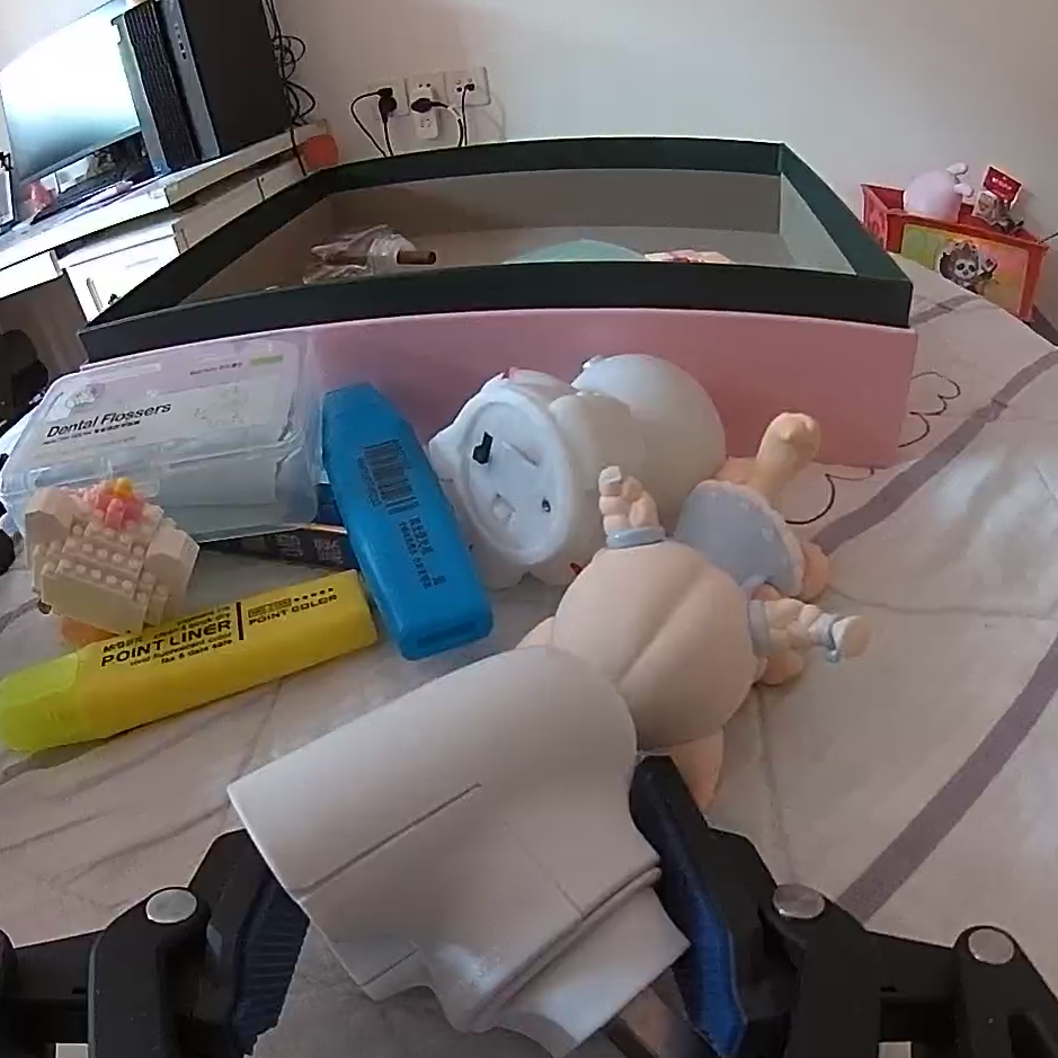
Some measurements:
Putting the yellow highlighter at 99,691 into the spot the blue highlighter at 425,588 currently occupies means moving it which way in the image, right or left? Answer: Right.
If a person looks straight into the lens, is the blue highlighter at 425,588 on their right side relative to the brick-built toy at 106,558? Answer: No.
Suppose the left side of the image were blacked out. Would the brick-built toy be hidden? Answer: Yes.
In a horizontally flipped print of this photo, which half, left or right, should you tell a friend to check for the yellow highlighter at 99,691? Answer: Right.
